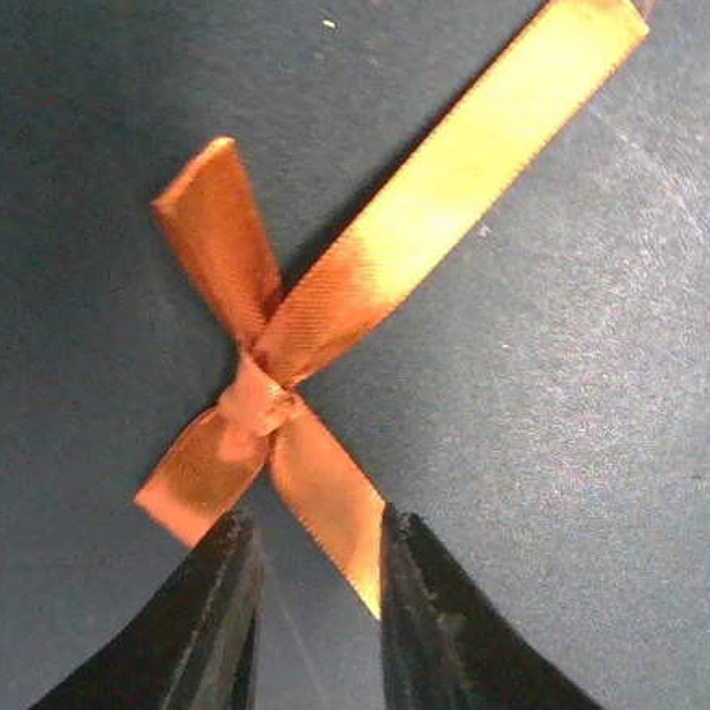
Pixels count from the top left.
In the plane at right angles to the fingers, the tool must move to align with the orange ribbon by 4 cm right and 7 cm up.
